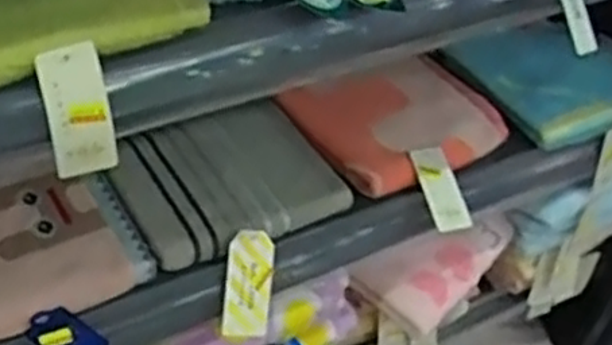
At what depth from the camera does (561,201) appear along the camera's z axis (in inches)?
37.30

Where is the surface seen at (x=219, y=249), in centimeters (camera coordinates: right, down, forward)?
(-7.2, 6.4, 69.5)

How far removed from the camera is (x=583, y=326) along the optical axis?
128.5cm

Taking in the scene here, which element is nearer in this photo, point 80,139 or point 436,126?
point 80,139

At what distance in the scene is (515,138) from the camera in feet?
2.911

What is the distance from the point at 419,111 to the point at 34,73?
509 mm

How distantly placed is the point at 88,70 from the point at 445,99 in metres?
0.500

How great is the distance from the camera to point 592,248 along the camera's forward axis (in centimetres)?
111.3

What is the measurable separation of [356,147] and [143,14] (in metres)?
0.360

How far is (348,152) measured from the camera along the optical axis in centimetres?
80.6

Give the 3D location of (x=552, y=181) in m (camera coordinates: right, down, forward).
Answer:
(0.257, 0.008, 0.921)

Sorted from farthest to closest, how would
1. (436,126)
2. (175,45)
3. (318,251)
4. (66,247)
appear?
(436,126) > (318,251) > (66,247) > (175,45)

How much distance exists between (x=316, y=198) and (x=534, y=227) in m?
0.319

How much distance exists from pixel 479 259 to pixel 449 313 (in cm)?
7.2

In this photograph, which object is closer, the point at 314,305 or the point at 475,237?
the point at 314,305

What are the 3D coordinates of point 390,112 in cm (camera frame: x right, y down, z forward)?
(8.3, -6.0, 85.4)

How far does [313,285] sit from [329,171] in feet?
0.342

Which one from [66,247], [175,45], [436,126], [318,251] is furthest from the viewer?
[436,126]

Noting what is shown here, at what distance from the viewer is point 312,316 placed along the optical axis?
80.4cm

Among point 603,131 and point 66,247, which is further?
point 603,131

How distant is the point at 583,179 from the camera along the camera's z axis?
3.079ft

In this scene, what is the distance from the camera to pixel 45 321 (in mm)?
617

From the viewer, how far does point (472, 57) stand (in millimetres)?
917
